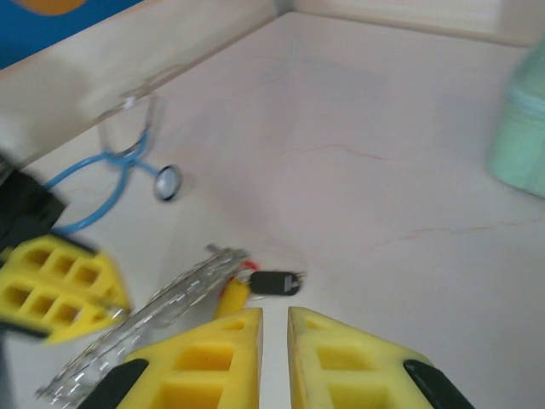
<question>What distance along the pointing axis separates the jaws from the yellow-headed key @ column 231, row 296? Report lengths in cm. Round it.</question>
<answer>approximately 16 cm</answer>
<question>How far is the black-headed key @ column 277, row 282 beyond where the jaws currently end, along the gripper axis? Report lengths in cm. Round it.</question>
<answer>approximately 17 cm</answer>
<question>Find the left/right offset of the yellow-headed key @ column 231, row 296 relative to the tips of the gripper. Report lengths in cm. Round it.</question>
<answer>4 cm left</answer>
